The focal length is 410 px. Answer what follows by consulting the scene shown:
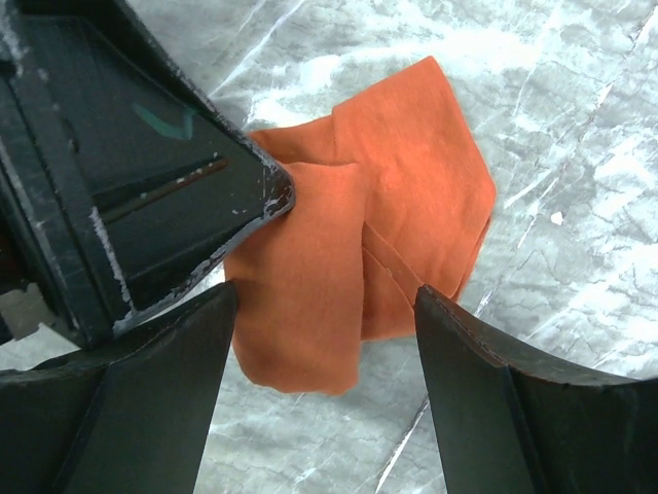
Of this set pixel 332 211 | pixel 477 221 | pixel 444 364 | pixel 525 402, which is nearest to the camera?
pixel 525 402

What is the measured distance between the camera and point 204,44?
17.6cm

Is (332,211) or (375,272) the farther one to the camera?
(375,272)

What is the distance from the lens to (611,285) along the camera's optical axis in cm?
17.6

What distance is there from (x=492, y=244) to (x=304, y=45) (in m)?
0.119

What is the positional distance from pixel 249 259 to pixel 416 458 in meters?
0.121

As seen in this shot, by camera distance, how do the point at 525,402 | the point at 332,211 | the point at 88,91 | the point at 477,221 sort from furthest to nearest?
the point at 477,221 > the point at 332,211 > the point at 88,91 > the point at 525,402

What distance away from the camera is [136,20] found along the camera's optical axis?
0.266ft

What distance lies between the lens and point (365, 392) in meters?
0.183

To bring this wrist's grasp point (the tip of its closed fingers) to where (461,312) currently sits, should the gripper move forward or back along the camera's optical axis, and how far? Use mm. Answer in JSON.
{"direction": "back", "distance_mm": 36}

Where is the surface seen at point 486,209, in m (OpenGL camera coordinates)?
(0.061, 0.014, -0.163)

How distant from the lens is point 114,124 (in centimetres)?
8.7

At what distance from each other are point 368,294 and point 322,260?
3.7 cm

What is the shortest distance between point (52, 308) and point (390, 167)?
126 millimetres

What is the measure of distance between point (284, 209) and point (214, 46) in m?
0.091

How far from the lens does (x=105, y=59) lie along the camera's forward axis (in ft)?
0.277

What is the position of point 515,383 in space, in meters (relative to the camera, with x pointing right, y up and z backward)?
(0.029, -0.023, -0.066)

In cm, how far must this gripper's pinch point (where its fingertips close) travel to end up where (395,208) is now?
4.9

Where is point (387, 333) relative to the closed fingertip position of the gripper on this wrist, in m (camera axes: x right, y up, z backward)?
(0.027, -0.020, -0.026)

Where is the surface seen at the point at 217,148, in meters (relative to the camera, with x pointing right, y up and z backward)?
(-0.033, 0.027, -0.112)

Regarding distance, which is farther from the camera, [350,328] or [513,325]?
[513,325]

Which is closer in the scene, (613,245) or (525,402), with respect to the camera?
(525,402)

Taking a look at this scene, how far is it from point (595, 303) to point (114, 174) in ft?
0.625

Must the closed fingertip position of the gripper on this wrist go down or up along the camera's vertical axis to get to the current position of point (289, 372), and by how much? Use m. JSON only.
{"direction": "down", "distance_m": 0.028}

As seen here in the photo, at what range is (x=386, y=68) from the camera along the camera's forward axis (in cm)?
17.4

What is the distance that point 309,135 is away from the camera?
16.3cm

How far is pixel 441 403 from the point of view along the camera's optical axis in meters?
0.110
